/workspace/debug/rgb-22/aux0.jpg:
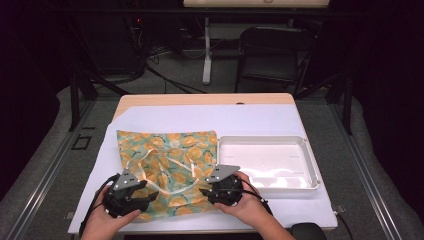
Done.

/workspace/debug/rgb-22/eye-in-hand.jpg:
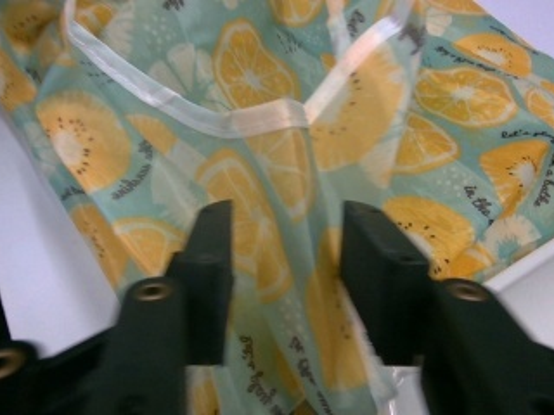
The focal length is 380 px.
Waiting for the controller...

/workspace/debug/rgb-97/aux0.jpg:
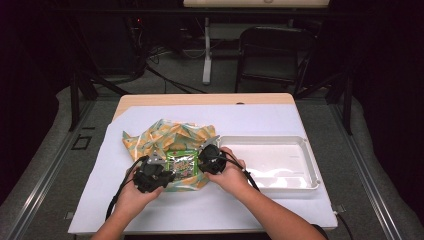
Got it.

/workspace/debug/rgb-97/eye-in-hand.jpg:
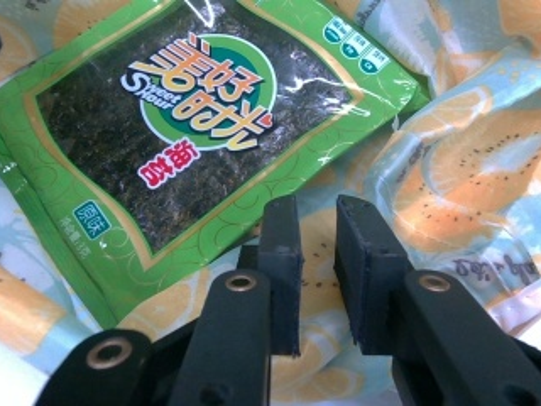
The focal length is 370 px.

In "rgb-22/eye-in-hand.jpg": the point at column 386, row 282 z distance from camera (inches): 2.8
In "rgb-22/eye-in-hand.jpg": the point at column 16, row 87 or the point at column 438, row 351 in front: point at column 438, row 351
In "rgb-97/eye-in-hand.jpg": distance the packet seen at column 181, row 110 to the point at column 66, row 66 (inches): 1.9
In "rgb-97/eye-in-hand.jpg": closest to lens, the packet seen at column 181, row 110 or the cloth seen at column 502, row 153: cloth
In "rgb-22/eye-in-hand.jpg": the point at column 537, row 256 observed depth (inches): 5.9
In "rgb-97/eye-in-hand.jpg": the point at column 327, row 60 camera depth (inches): 5.3
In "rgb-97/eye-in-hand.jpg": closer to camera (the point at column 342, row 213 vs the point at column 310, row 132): point at column 342, row 213
